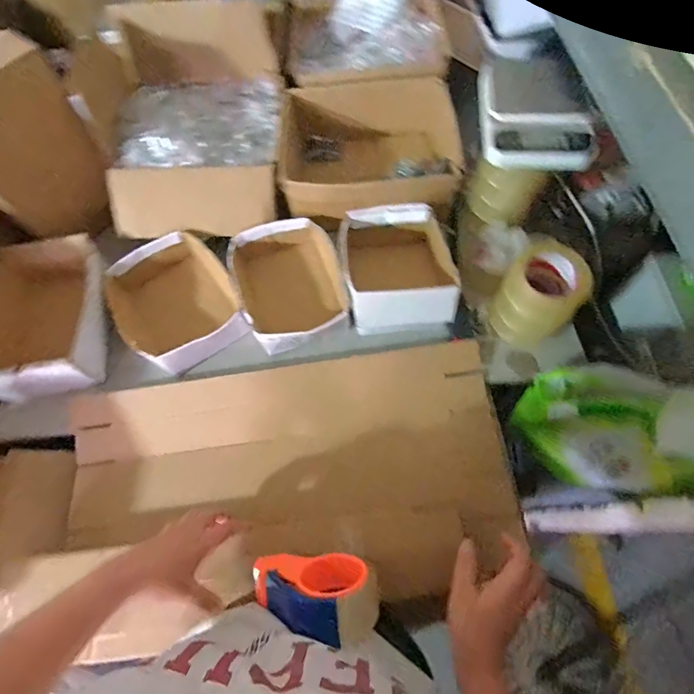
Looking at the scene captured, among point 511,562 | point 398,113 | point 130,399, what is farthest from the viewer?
point 398,113

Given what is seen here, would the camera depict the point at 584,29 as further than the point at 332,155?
No

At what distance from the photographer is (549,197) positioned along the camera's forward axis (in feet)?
2.444

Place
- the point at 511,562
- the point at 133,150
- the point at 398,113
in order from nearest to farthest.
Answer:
the point at 511,562 < the point at 133,150 < the point at 398,113

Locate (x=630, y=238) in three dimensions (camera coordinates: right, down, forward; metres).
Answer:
(0.527, -0.201, 0.723)

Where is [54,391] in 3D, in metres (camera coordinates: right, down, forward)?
(-0.485, 0.075, 0.645)

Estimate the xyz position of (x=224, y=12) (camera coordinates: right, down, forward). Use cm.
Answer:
(-23.7, -64.5, 74.9)

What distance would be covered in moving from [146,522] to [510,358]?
25.25 inches

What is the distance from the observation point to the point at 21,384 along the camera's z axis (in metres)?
0.614

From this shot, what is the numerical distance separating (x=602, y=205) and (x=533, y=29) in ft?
1.370

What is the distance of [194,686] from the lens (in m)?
0.258

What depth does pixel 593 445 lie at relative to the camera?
0.588 meters

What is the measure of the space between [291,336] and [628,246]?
25.34 inches

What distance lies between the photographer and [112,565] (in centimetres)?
42.2

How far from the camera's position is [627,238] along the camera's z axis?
0.732 metres

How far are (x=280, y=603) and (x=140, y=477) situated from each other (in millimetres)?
316

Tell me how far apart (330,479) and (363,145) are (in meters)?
0.714

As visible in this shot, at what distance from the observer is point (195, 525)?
0.501 metres

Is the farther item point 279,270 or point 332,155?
point 332,155

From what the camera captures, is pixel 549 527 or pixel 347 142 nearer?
pixel 549 527

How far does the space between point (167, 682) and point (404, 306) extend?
49.1 centimetres

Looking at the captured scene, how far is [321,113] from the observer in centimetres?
81.5

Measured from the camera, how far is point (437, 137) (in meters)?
0.847
